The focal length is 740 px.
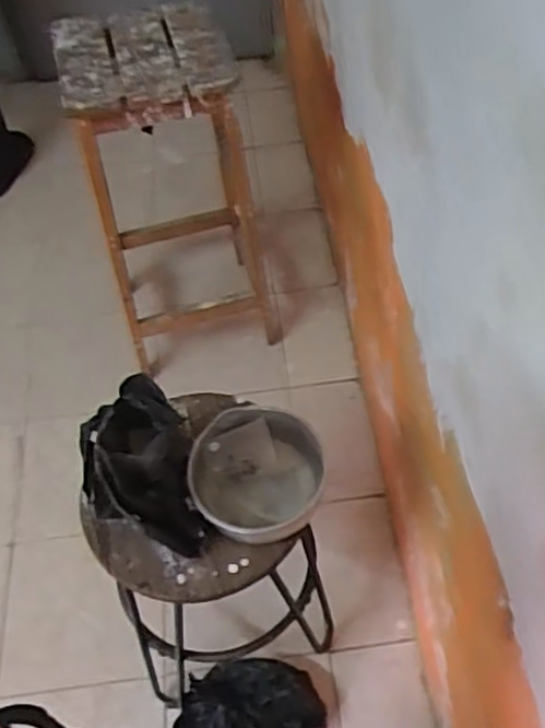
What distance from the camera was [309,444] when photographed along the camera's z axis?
1.068 meters

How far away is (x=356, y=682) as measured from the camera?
4.411 ft

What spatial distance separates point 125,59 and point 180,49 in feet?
0.333

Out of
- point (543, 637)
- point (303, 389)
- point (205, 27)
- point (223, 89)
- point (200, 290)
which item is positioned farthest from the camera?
point (200, 290)

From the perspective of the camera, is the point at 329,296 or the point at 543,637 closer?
the point at 543,637

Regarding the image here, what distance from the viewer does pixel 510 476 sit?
734mm

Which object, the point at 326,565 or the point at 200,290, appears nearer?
the point at 326,565

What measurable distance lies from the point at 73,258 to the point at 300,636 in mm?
1241

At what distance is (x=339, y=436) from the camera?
167.4 centimetres

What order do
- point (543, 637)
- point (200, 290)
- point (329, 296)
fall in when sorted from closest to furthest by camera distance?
point (543, 637) → point (329, 296) → point (200, 290)

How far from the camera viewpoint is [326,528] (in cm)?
150.3

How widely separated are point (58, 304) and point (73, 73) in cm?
72.1

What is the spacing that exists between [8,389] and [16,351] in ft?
0.317

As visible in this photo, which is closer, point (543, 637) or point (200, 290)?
point (543, 637)

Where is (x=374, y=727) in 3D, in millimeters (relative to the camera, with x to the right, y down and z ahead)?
(184, 657, 1314)

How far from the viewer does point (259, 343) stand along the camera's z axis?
1829 mm

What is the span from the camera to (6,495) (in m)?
1.613

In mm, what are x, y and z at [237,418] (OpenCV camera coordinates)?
(-51, 79, 1081)

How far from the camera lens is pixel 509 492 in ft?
2.396

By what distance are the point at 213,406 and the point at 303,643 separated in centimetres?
50.0

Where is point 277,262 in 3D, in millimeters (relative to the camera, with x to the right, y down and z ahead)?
(16, -278, 2040)

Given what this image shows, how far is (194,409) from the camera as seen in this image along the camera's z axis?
119.3cm

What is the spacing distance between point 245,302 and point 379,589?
76.0 cm
